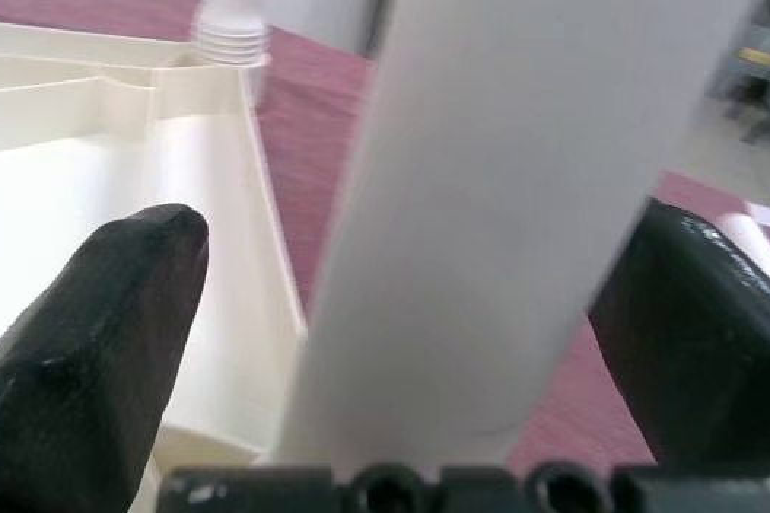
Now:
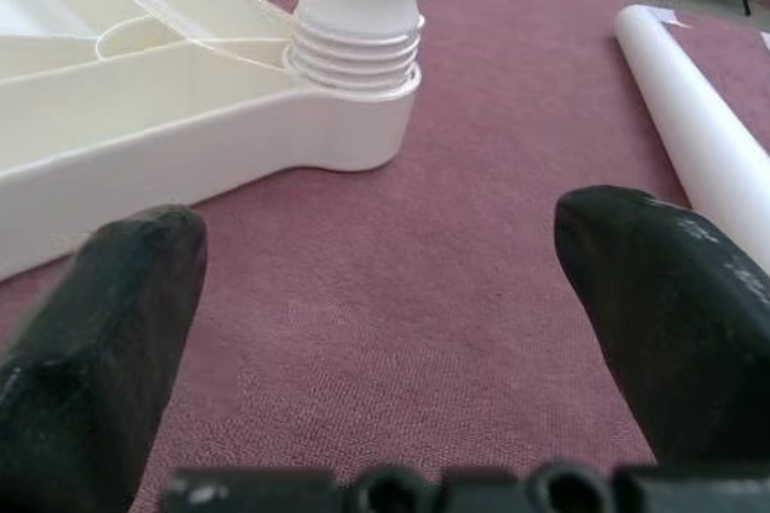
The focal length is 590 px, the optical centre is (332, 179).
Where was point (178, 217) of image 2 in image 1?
on the gripper
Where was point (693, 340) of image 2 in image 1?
on the gripper
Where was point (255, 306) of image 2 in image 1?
out of view
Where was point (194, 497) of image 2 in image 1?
on the gripper
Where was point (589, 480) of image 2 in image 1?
on the gripper
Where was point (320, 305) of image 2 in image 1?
out of view
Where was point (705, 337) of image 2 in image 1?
on the gripper
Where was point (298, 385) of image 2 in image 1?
out of view
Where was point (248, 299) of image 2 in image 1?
out of view
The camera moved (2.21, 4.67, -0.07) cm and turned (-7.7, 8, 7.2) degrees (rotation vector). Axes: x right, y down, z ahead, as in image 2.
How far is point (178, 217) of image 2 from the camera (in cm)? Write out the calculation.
Match in image 1: it moves with the camera, so can't triangulate
Depth by eye ≈ 9.0 cm
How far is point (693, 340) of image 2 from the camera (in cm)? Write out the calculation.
Match in image 1: it moves with the camera, so can't triangulate
Depth by eye ≈ 6.7 cm
